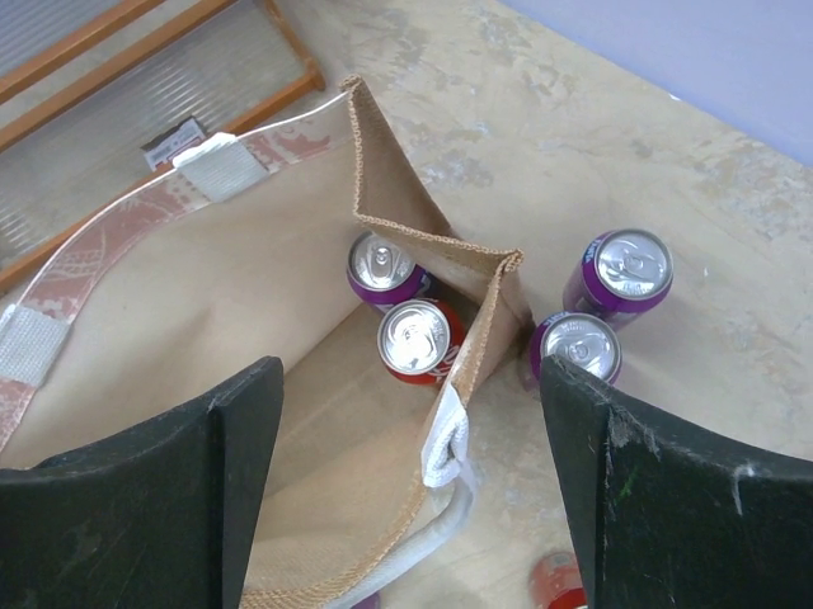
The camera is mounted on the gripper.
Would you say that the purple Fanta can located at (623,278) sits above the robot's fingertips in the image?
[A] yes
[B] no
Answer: A
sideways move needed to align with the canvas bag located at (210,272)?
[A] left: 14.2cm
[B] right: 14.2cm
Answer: A
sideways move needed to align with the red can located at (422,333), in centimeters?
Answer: Right: 0.6cm
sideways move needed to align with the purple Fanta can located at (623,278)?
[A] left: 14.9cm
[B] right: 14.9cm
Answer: B
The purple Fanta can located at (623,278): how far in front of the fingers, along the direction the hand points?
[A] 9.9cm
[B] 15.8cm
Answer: B
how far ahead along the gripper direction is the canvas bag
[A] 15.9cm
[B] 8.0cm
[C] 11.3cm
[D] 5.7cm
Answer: A
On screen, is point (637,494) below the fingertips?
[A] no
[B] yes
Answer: B
